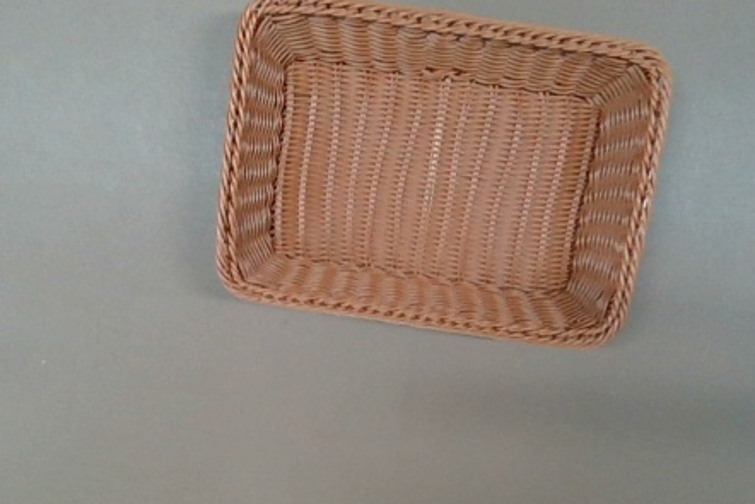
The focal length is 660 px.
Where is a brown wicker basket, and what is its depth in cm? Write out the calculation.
Position in the image: (443, 171)
Endpoints: (225, 138), (649, 202)
Size in the image = sqrt((649 - 225)^2 + (202 - 138)^2) = 429 px
Real size: about 34.3 cm
Distance from the camera = focal length * real size / size in the image = 660 * 34.3 / 429 = 52.8 cm
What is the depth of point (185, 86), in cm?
58.1
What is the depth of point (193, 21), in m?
0.57
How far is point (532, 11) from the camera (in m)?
0.56
